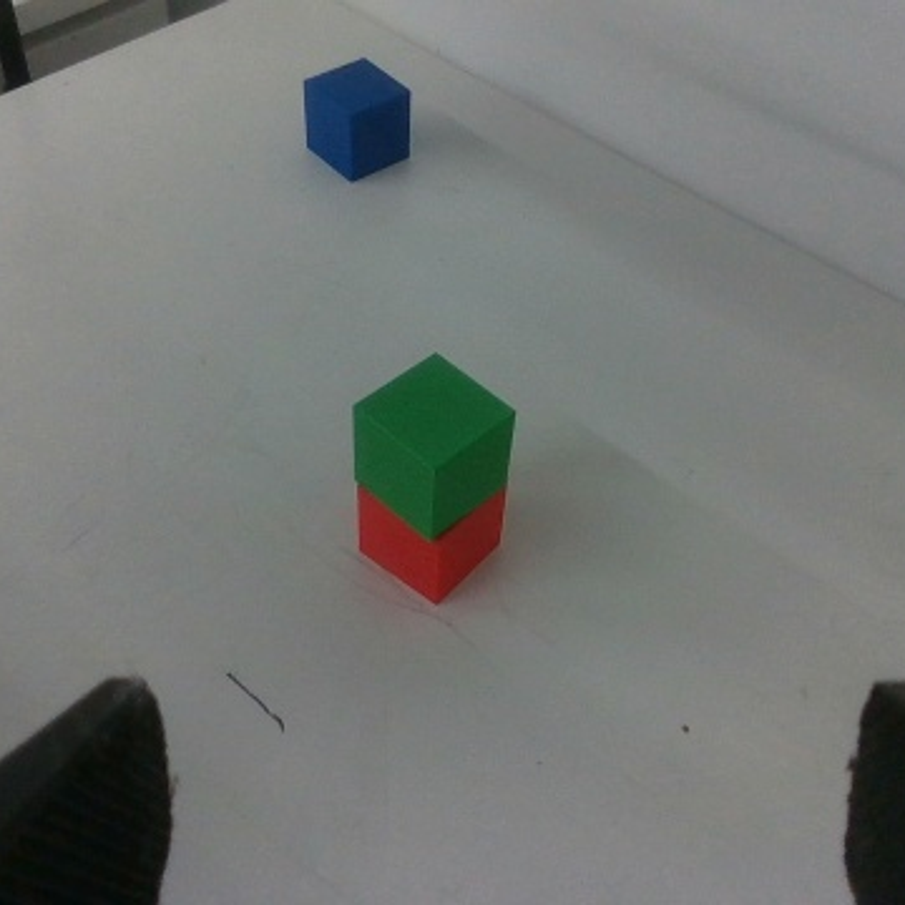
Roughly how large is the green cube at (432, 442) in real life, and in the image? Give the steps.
Physical span ≈ 6.7 cm
Edge pixels: (383, 500), (480, 387)
Apparent span = sqrt((480 - 383)^2 + (500 - 387)^2) = 149 px
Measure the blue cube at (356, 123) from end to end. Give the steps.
Physical span ≈ 7.7 cm
Edge pixels: (356, 61), (356, 179)
Apparent span = 179 - 61 = 118 px
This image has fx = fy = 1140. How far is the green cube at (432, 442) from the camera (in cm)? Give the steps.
Distance = focal length * physical span / apparent span = 1140 * 6.7 / 149 = 51.3 cm
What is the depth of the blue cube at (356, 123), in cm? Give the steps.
Distance = focal length * physical span / apparent span = 1140 * 7.7 / 118 = 74.4 cm
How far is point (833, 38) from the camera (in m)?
0.660
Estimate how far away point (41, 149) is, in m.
0.752
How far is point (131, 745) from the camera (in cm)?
10.3
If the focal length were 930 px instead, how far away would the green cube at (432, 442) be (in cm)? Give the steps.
Distance = focal length * physical span / apparent span = 930 * 6.7 / 149 = 41.8 cm
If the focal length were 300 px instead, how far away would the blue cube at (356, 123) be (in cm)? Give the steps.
Distance = focal length * physical span / apparent span = 300 * 7.7 / 118 = 19.6 cm
